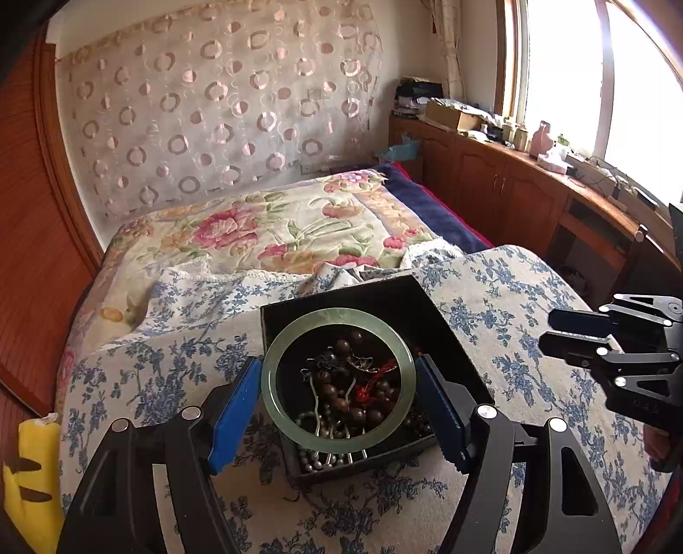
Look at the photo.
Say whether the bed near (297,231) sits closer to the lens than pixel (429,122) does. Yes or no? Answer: yes
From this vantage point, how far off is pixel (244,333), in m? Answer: 0.245
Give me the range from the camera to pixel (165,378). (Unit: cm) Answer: 20.2
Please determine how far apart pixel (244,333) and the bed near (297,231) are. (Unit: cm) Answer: 72.1
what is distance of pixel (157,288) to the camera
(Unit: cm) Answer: 60.6
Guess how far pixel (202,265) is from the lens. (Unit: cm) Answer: 78.2
